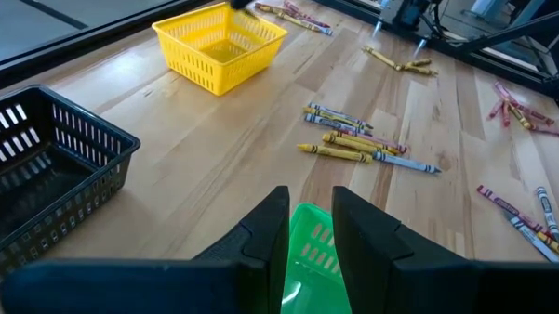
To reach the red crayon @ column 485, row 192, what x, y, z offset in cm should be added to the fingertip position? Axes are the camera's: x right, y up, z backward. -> (23.8, -3.5, -26.2)
